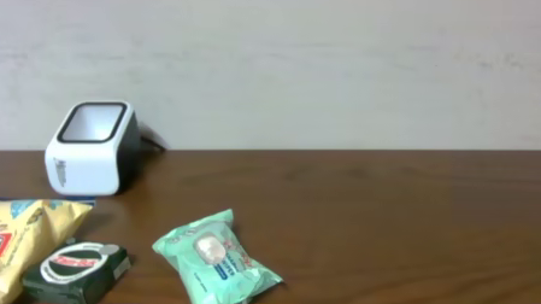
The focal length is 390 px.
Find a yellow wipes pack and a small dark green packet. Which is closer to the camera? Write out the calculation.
Yellow wipes pack: at (6, 234), depth ≈ 35.3 cm
Small dark green packet: at (71, 279), depth ≈ 31.8 cm
Comparison: 31.8 < 35.3
Closer: small dark green packet
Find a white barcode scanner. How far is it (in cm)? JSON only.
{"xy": [93, 151], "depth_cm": 46.0}
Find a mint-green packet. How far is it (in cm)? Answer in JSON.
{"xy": [223, 276], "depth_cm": 31.4}
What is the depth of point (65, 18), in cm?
51.4
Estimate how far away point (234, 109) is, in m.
0.578
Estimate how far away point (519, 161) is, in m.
0.583
